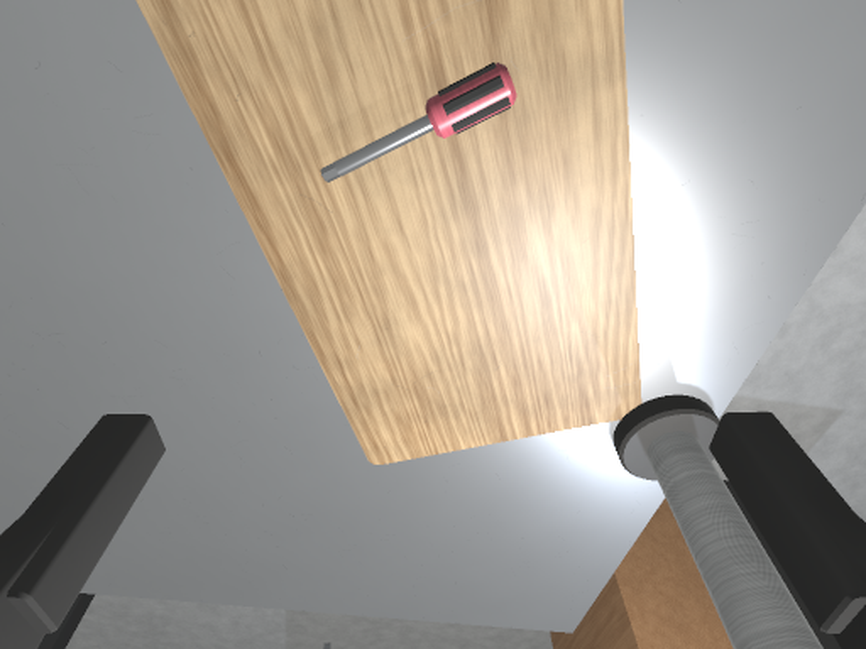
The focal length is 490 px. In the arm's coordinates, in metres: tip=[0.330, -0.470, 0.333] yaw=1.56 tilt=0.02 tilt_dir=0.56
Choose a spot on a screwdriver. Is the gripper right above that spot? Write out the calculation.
Screwdriver: pixel (442, 117)
Spot straight below the gripper: (431, 131)
Offset right in the picture ≈ 0.006 m
Offset up in the picture ≈ 0.010 m
Picture right, in the arm's axes = (cos(yaw), sin(yaw)) = (cos(1.56), sin(1.56)) = (0.011, 1.000)
Picture up, in the arm's axes = (-sin(yaw), cos(yaw)) = (-1.000, 0.011)
Move = offset right × picture right + offset up × picture up = 0.006 × (0.011, 1.000) + 0.010 × (-1.000, 0.011) = (-0.010, 0.006) m
New position = tip + move = (0.330, -0.470) + (-0.010, 0.006) = (0.320, -0.464) m
Distance to move = √((-0.010)² + 0.006²) = 0.012 m
Lined up (within 0.02 m)? 0.012 < 0.02, so yes
